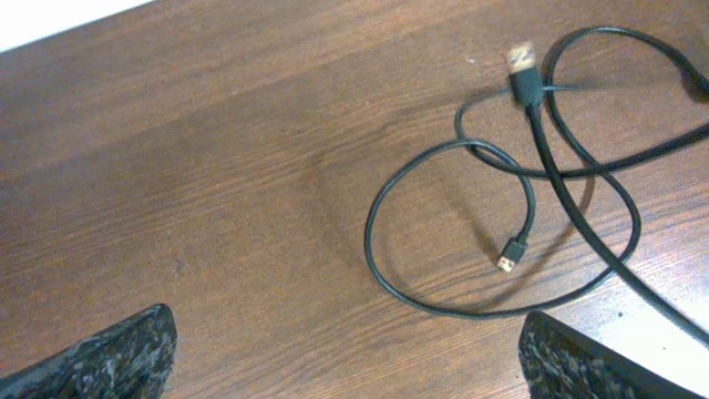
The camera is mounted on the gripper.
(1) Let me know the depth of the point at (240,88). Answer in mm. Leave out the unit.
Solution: 365
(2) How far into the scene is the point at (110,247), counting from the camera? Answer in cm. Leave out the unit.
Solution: 33.3
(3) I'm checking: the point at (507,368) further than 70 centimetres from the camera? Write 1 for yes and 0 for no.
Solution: 0
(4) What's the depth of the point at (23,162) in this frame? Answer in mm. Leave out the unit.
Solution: 357
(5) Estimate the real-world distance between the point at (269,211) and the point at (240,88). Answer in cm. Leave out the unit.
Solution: 13.3
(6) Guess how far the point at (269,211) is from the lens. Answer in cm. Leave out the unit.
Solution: 33.4
